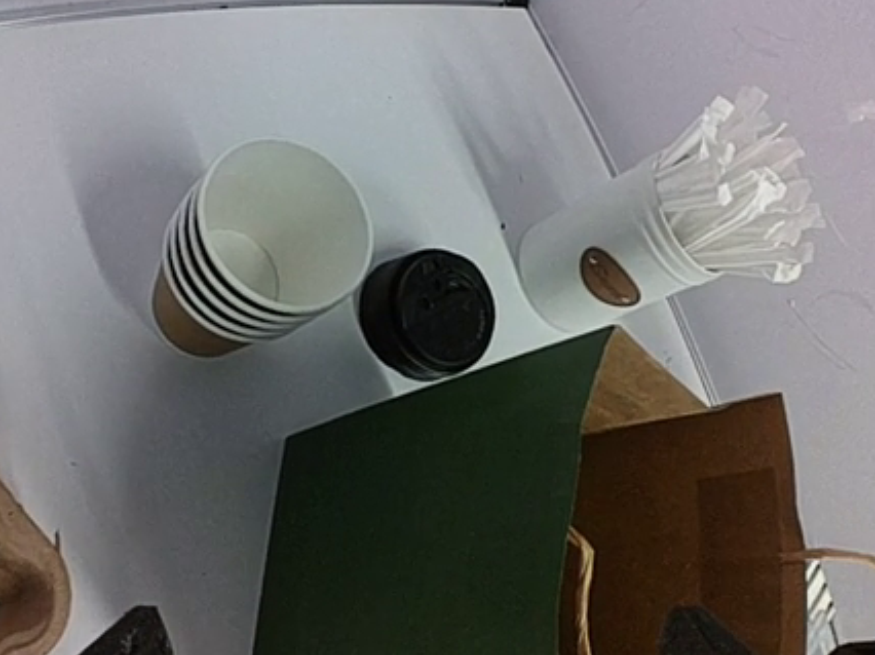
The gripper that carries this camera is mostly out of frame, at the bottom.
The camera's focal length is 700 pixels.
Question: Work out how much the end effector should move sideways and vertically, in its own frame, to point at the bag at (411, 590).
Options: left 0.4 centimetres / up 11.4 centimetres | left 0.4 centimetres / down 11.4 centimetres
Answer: left 0.4 centimetres / down 11.4 centimetres

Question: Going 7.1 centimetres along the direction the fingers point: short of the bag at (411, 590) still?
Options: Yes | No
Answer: Yes

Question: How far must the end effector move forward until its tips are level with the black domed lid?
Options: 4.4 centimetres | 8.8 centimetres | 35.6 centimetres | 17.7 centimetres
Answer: 35.6 centimetres

